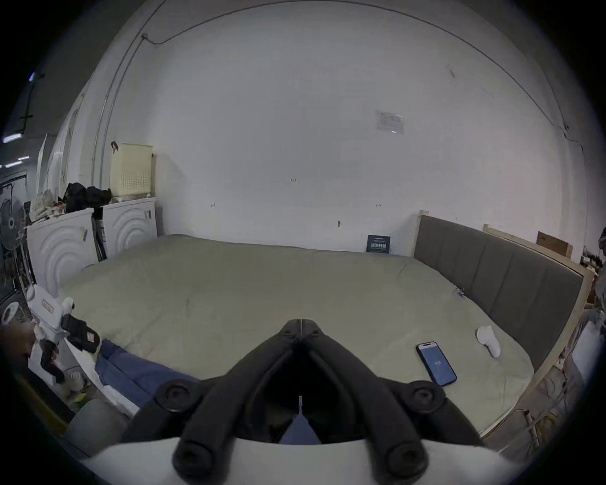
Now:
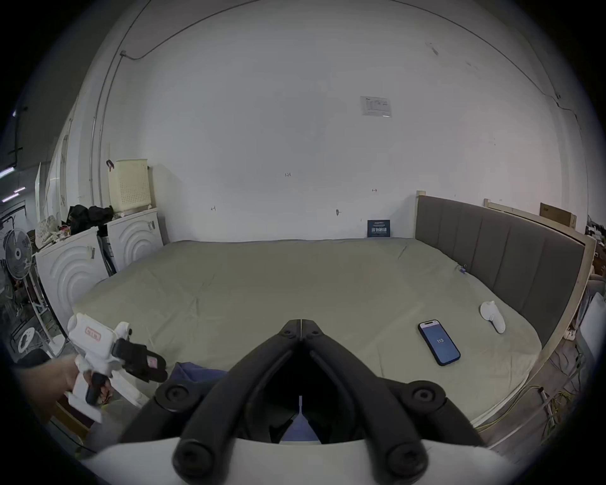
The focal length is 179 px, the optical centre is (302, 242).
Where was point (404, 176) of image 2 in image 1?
[409, 195]
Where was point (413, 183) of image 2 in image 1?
[417, 203]
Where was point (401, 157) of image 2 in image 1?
[407, 175]
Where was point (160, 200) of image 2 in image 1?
[160, 190]
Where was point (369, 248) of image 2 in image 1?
[368, 264]
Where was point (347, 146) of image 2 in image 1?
[355, 159]
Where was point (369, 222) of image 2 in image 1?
[370, 237]
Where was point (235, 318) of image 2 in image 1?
[228, 323]
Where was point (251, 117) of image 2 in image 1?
[263, 118]
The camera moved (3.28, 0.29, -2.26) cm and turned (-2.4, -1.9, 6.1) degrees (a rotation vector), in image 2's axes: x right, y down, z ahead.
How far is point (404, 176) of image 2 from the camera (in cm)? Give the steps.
Same point in image 1: (409, 195)
Lens distortion: too large to triangulate
Depth: about 113.5 cm
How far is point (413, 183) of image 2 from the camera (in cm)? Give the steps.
Same point in image 1: (417, 203)
Lens distortion: too large to triangulate
Depth: about 114.0 cm
